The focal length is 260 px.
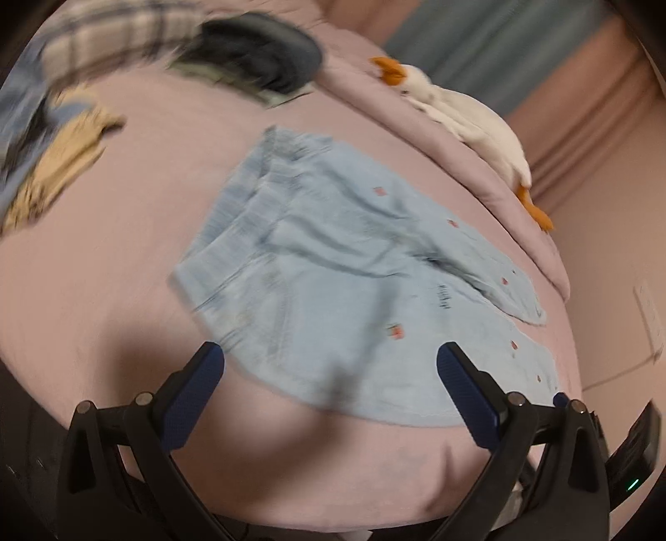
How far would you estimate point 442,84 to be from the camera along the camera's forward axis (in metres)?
0.909

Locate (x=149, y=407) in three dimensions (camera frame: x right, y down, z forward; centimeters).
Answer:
(-5.8, 4.2, 5.7)

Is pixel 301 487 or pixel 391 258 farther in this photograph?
pixel 391 258

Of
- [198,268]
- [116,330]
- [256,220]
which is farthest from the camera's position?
[256,220]

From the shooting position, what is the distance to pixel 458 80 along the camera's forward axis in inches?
34.15

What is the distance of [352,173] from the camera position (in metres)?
0.298

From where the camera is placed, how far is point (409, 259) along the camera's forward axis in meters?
0.288

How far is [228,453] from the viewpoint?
0.361ft

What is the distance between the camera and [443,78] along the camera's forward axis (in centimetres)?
88.6

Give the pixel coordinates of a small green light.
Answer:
[632, 485]

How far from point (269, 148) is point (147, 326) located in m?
0.233

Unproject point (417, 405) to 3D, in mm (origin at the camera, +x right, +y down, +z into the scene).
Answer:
(74, 114, 193)

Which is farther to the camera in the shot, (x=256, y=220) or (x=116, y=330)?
(x=256, y=220)

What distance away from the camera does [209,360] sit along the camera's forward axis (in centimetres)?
9.2

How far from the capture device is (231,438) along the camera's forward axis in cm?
11.7

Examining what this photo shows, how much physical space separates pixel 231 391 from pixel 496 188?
67.8cm

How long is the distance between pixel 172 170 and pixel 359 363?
0.789 ft

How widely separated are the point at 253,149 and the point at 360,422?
0.961 ft
